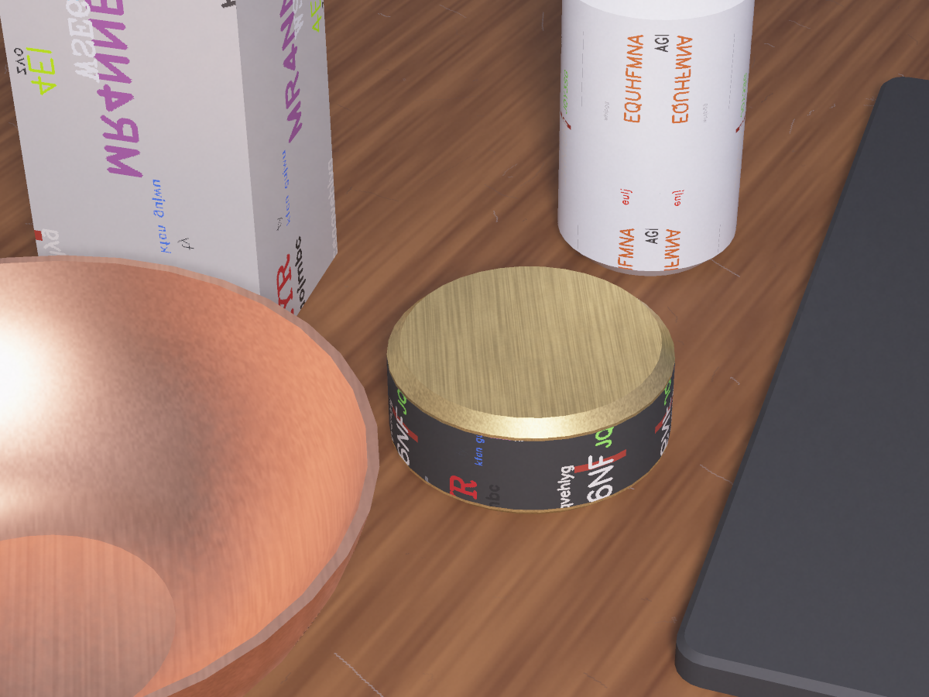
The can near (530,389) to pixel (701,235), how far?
Around 12.5 centimetres, point to point.
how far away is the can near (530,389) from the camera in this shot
Looks like 57.2 centimetres.
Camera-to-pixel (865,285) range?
65.5 centimetres or so.
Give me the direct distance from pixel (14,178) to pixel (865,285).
Straight line: 31.0 centimetres.
